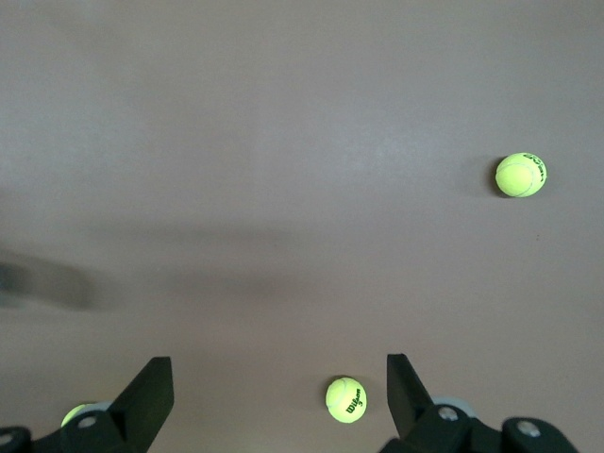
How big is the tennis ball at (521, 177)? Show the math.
True size ≈ 6.4 cm
Edges: (521, 153), (521, 196)
Size in pixels = 196 - 153 = 43 px
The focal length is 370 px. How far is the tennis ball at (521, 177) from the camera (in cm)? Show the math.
Distance from the camera = focal length × true size / size in pixels = 370 × 6.4 / 43 = 55.1 cm
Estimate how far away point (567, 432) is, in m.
0.636
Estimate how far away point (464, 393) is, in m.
0.635
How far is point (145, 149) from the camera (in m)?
0.603
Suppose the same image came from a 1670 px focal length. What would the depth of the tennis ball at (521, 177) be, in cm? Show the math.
Distance from the camera = focal length × true size / size in pixels = 1670 × 6.4 / 43 = 248.6 cm
